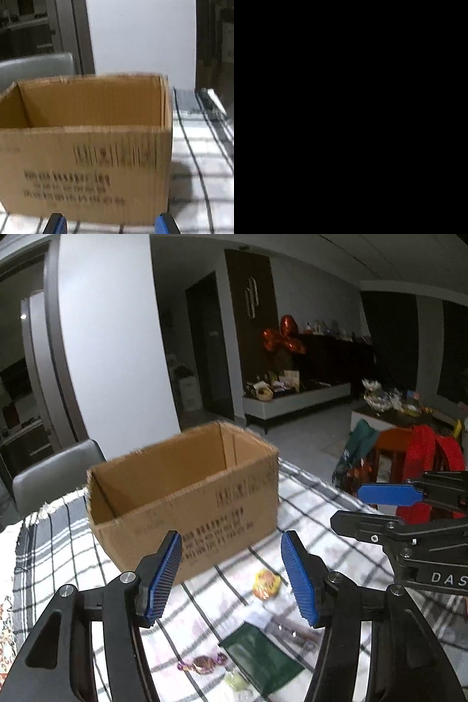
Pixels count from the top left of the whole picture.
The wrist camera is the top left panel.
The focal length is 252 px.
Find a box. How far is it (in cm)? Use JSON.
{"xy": [83, 156], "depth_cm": 25.1}
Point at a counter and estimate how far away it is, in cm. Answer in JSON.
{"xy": [225, 181], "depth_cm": 36.3}
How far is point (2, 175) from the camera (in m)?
0.293
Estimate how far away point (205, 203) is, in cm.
33.2
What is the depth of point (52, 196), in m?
0.302
